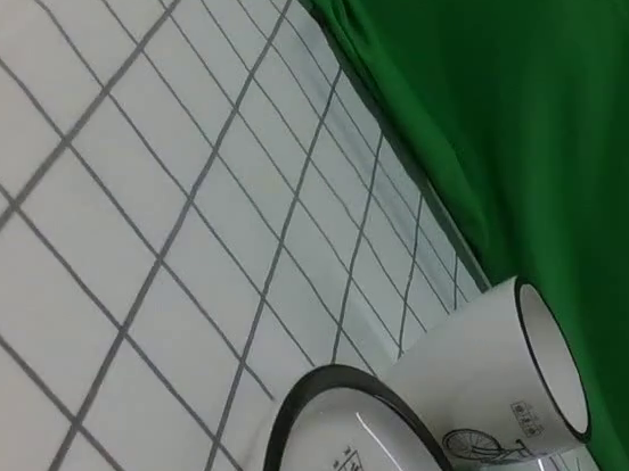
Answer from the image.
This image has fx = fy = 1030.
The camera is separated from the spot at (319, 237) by 46.8 cm.
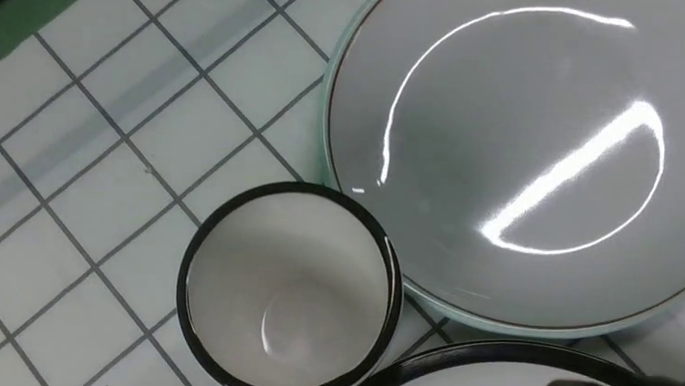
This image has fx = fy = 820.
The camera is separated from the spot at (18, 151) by 37.8 cm.
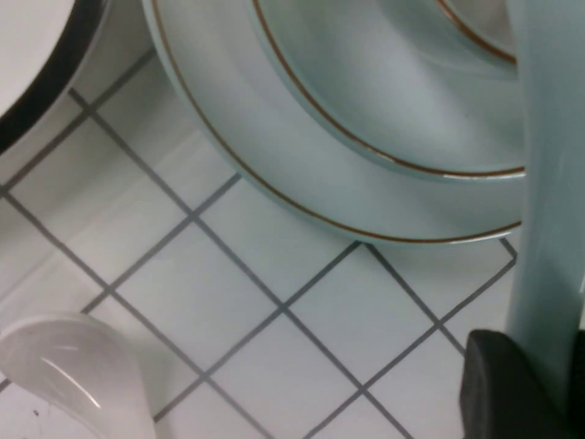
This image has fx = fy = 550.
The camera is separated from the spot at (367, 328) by 21.0 cm.
